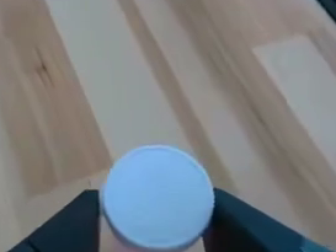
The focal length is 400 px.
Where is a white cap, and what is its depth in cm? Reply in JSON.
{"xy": [155, 198], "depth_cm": 9.5}
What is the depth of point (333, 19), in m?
0.22
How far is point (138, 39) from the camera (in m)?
0.20
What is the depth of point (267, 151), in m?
0.18
